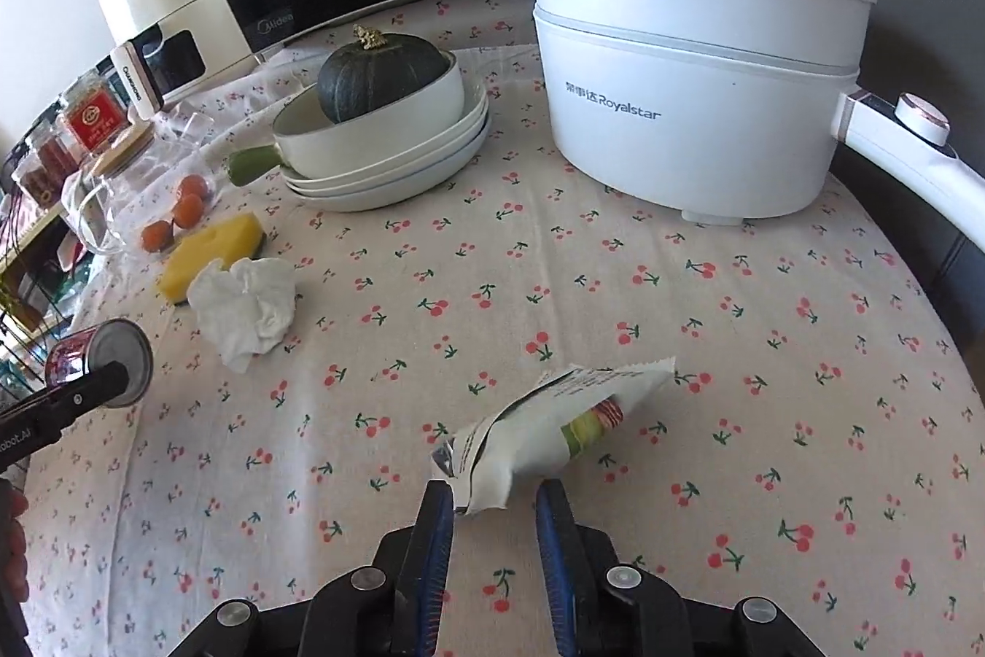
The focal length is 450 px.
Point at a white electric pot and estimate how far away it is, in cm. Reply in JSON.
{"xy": [701, 59], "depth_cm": 15.7}
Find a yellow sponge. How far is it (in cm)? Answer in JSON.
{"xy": [231, 240], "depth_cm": 28.7}
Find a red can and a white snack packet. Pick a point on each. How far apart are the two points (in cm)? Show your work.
Red can: at (118, 338), depth ≈ 18.1 cm
White snack packet: at (579, 405), depth ≈ 14.5 cm
Gap across the image ≈ 23.6 cm
Depth gap = 18.1 - 14.5 = 3.6 cm
Distance = √(gap across the image² + depth gap²) = √(23.6² + 3.6²) = 23.9 cm
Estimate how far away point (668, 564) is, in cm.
15.4
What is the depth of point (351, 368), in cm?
23.2
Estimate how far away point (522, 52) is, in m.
0.372
